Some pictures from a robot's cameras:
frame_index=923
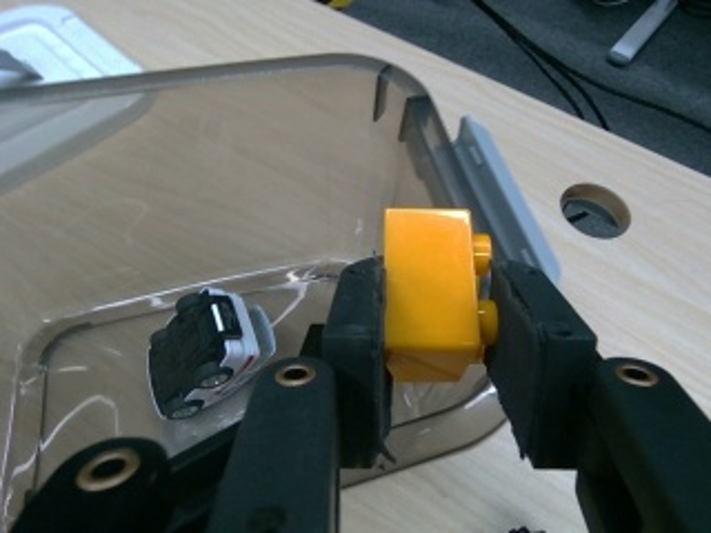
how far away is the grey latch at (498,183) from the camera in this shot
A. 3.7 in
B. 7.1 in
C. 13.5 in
B
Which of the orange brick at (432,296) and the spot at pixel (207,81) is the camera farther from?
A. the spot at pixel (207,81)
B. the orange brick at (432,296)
A
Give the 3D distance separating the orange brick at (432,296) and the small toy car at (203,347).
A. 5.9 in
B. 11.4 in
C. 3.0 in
A
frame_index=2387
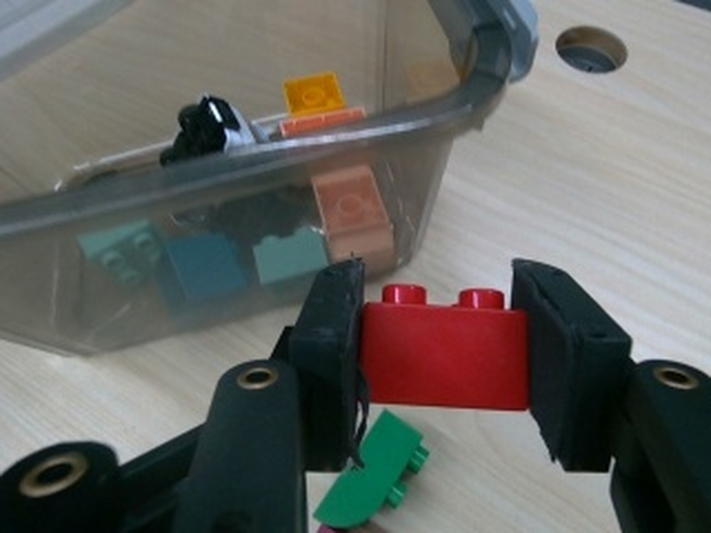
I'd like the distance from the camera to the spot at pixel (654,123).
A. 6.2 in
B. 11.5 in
B
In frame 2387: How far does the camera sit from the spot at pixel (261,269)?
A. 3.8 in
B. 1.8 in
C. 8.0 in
C
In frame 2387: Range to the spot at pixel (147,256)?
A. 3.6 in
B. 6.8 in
B
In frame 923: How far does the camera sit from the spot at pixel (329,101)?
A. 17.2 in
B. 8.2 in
B
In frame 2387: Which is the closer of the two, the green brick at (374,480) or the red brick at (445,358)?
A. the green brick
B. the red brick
B
